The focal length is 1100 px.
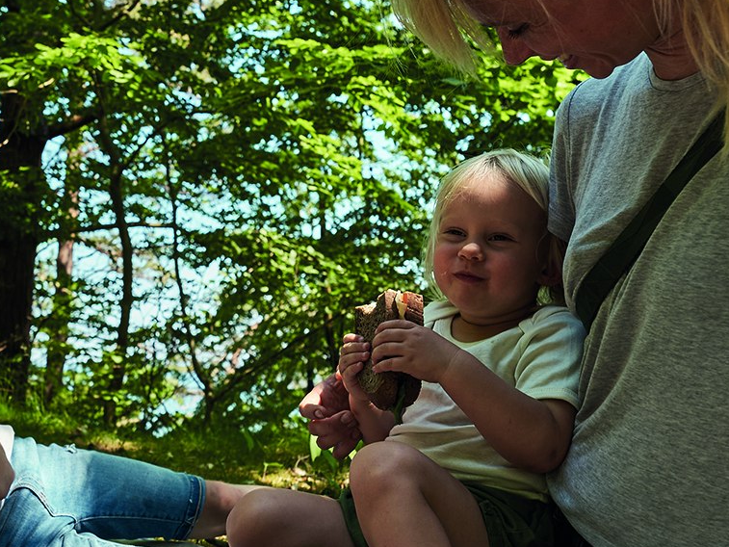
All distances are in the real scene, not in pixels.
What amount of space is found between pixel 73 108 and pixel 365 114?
2072 mm

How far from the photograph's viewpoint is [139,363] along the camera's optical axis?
8229mm

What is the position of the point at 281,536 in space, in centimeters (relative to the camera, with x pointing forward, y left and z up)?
(209, 16, -50)

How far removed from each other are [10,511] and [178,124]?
4960 mm

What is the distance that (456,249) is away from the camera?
229 cm

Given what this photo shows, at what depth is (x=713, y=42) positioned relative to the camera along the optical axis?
150 cm

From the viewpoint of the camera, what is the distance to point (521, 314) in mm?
2325

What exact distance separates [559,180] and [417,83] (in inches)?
185

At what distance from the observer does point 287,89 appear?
22.6 feet

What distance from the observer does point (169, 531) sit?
3133mm

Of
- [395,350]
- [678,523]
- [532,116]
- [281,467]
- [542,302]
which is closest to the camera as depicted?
[678,523]

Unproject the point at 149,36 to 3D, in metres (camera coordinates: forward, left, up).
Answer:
(6.93, 1.36, 1.50)

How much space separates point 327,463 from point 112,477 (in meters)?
1.42

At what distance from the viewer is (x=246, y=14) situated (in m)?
7.22

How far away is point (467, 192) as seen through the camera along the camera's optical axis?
7.52 ft

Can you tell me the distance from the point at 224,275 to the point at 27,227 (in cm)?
142

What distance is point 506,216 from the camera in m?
2.27

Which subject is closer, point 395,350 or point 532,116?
point 395,350

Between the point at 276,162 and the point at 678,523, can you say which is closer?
the point at 678,523

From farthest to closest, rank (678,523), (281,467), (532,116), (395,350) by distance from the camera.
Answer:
1. (532,116)
2. (281,467)
3. (395,350)
4. (678,523)

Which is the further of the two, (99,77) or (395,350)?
(99,77)

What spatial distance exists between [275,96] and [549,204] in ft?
16.0

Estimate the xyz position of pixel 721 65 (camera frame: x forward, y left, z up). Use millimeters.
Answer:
(1553, -496, 289)
